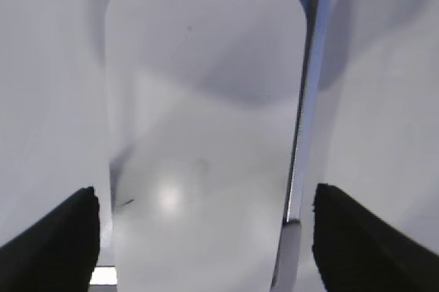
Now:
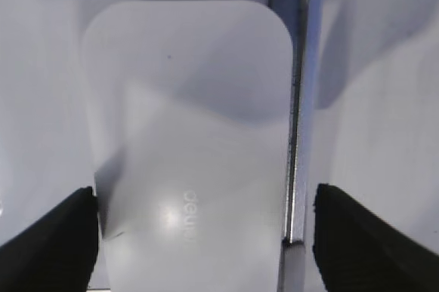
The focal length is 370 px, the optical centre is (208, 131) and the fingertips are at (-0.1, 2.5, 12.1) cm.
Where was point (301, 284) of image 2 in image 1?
[295, 265]
